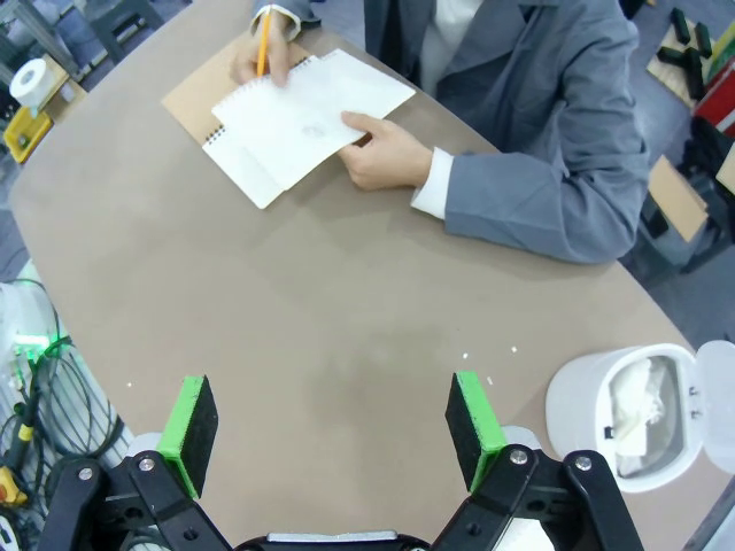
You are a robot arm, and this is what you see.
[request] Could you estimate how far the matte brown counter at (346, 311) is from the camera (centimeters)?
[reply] 47.2 cm from the camera.
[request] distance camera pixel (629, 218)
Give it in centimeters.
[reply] Maybe 40.1 cm.
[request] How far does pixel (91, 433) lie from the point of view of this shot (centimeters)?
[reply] Close to 60.0 cm.
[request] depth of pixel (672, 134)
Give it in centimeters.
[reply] Pixel (672, 134) sits about 143.5 cm away.
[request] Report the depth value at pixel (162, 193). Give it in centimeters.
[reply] Estimated at 52.2 cm.
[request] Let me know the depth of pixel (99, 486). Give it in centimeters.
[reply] I'd estimate 7.4 cm.
